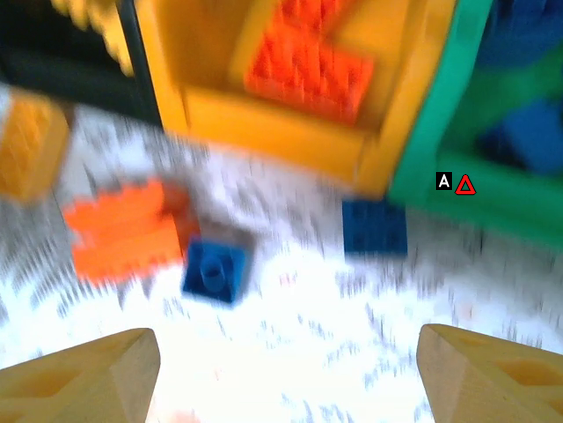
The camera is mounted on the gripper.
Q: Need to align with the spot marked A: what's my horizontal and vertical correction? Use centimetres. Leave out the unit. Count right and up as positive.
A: (7.7, 2.1)
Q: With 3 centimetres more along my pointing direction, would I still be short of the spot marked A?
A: yes
